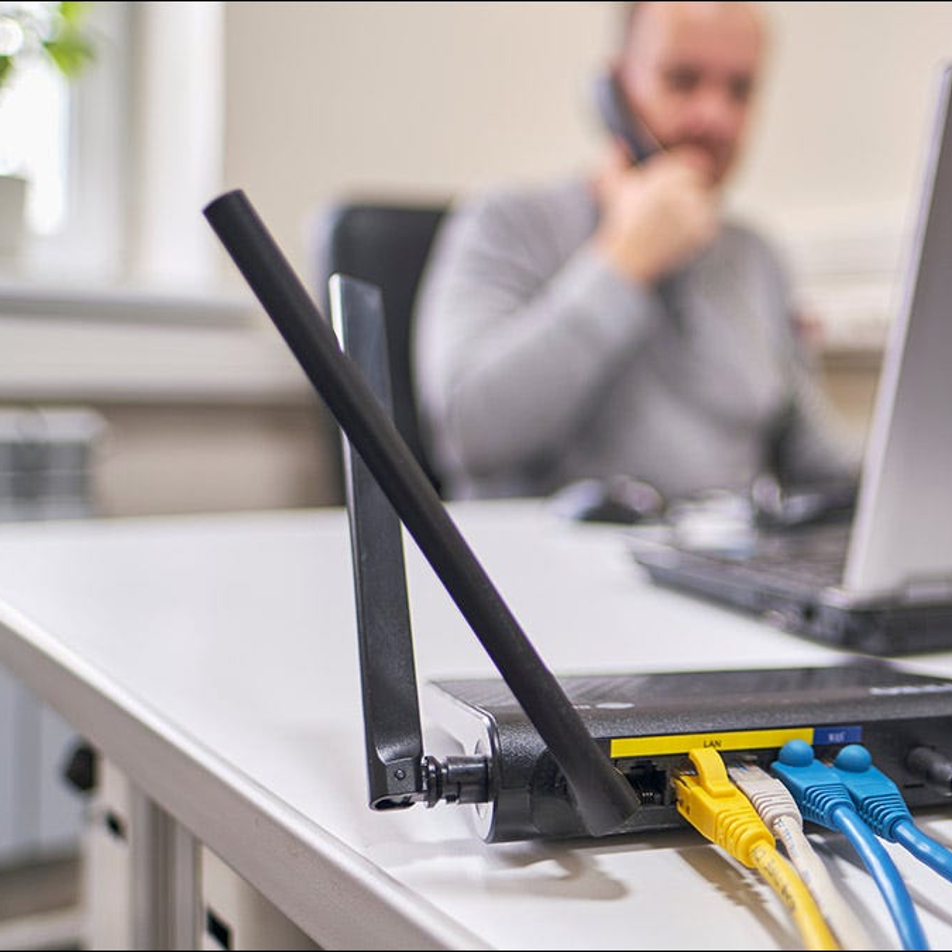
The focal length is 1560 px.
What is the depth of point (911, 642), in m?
0.67
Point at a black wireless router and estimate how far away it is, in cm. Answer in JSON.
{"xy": [673, 714], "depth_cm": 44.3}
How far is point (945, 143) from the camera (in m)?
0.57
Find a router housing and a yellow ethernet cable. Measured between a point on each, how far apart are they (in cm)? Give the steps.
Router housing: pixel (711, 722), depth ≈ 44.2 cm
Yellow ethernet cable: pixel (745, 839), depth ≈ 39.5 cm
Difference in the image plane ≈ 2.3 cm
Depth difference = 44.2 − 39.5 = 4.7 cm
Distance = √(difference in the image plane² + depth difference²) = √(2.3² + 4.7²) = 5.2 cm
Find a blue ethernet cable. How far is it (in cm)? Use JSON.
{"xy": [925, 845], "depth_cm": 39.7}
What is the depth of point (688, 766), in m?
0.43
